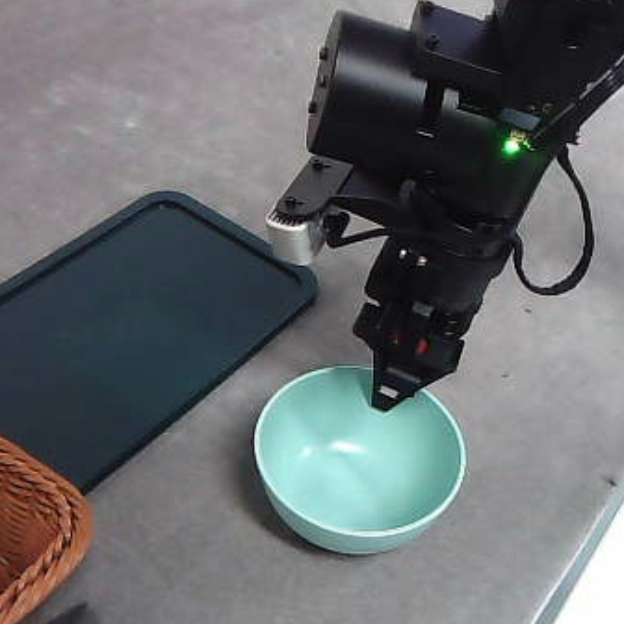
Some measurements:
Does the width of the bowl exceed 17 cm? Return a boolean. False
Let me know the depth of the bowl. Estimated at 52.3 cm.
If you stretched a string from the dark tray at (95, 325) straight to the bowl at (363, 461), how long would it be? 20.8 cm
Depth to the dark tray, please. Its depth is about 57.0 cm.
